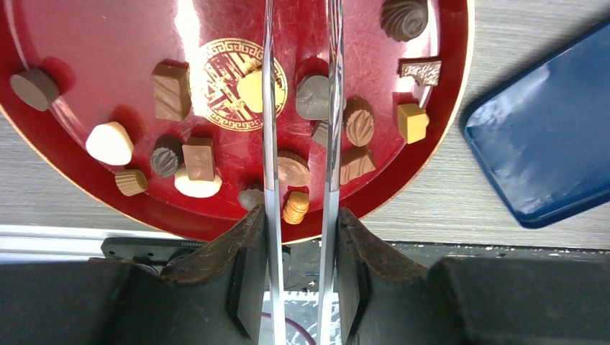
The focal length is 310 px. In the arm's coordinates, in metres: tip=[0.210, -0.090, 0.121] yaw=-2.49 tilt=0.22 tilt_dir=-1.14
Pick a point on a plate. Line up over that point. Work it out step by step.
Plate: pixel (96, 42)
Going straight down, the gripper lands at: (294, 111)
Offset right in the picture ≈ -0.128 m
Offset up in the picture ≈ 0.052 m
Picture right, in the arm's axes = (cos(yaw), sin(yaw)) = (cos(-2.49), sin(-2.49)) = (-0.795, -0.606)
Picture up, in the arm's axes = (-sin(yaw), cos(yaw)) = (0.606, -0.795)
Move = offset right × picture right + offset up × picture up = -0.128 × (-0.795, -0.606) + 0.052 × (0.606, -0.795) = (0.133, 0.036) m
New position = tip + move = (0.210, -0.090) + (0.133, 0.036) = (0.343, -0.054) m
Distance to move = √(0.133² + 0.036²) = 0.138 m
Lined up before the move (within 0.02 m)? 0.138 ≥ 0.02, so no
